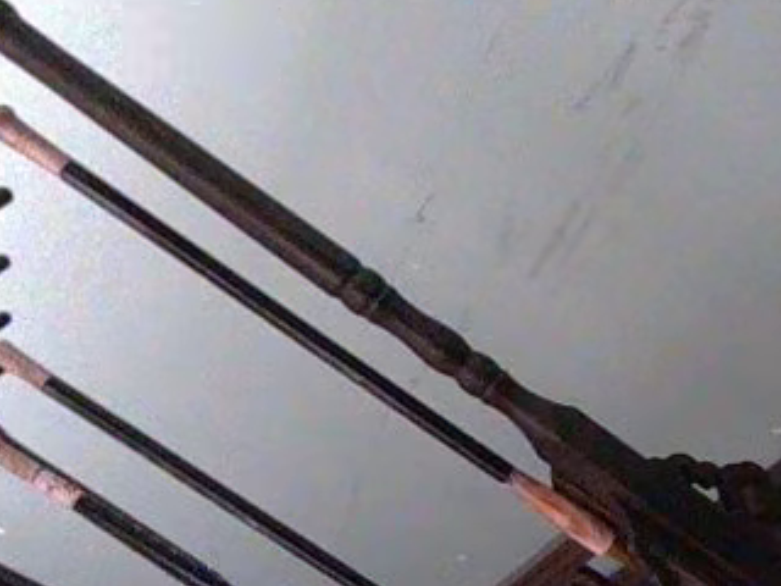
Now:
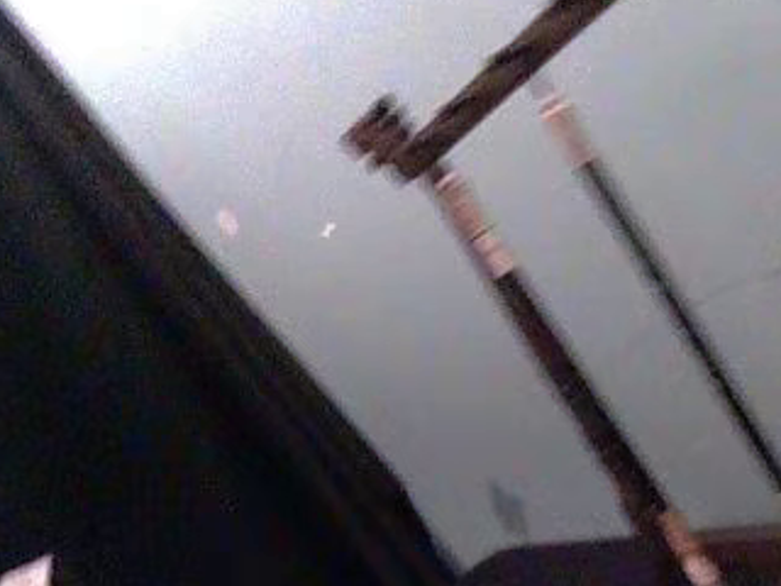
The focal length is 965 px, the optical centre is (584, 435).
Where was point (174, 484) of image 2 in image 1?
out of view
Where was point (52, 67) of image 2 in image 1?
out of view
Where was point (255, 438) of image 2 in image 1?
out of view
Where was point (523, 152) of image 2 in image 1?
[164, 362]
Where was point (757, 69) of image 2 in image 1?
hidden
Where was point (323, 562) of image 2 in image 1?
out of view
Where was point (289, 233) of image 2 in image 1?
[41, 513]
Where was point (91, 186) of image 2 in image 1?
out of view
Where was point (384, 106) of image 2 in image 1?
out of view
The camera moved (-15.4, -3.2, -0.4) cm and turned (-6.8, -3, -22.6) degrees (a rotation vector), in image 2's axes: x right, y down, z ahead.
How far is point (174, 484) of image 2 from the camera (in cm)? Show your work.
In image 1: out of view, so can't triangulate
Estimated depth ~ 104.2 cm
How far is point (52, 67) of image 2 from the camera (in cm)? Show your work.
In image 1: out of view, so can't triangulate
Estimated depth ~ 105.4 cm
